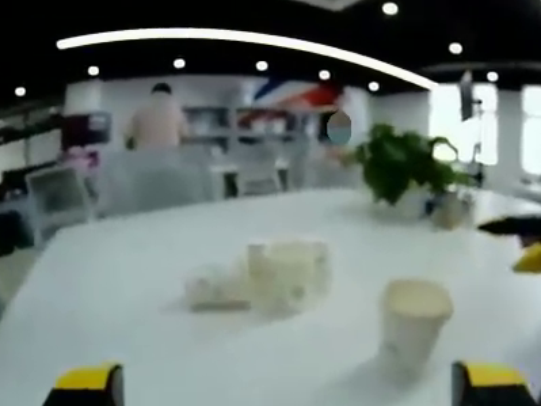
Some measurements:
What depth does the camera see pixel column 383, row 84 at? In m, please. 6.495 m.
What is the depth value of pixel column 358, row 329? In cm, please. 32.6 cm.
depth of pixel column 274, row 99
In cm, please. 576.5 cm.
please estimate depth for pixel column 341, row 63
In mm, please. 6214 mm.
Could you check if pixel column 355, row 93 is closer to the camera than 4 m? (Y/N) N.
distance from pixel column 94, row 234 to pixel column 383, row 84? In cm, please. 730.8 cm.
